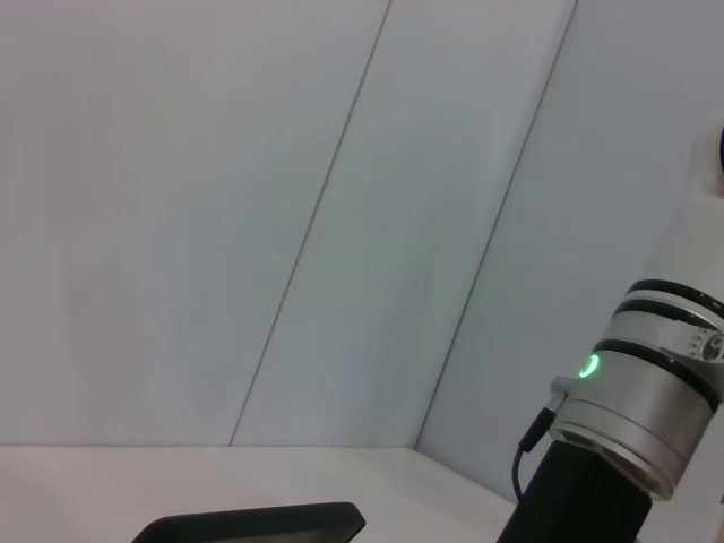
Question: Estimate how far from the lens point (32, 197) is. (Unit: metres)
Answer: approx. 0.491 m

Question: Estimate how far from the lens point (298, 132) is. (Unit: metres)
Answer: approx. 0.667 m

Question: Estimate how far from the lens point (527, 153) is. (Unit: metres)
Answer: approx. 1.015 m

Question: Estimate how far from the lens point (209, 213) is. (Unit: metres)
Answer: approx. 0.613 m

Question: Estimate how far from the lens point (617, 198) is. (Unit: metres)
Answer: approx. 0.929 m

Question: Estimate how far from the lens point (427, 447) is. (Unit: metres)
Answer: approx. 1.015 m

